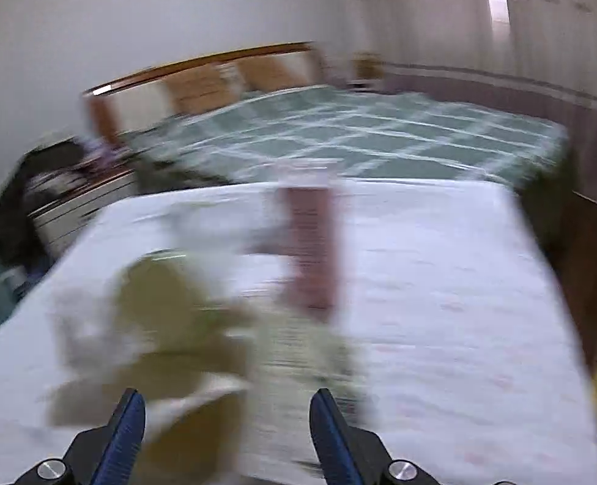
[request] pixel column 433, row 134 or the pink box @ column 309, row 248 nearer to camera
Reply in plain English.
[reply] The closer one is the pink box @ column 309, row 248.
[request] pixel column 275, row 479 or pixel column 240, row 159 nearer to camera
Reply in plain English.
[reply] The closer one is pixel column 275, row 479.
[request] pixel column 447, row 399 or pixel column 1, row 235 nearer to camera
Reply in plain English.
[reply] The closer one is pixel column 447, row 399.
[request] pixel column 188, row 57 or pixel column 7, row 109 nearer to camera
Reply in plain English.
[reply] The closer one is pixel column 7, row 109.
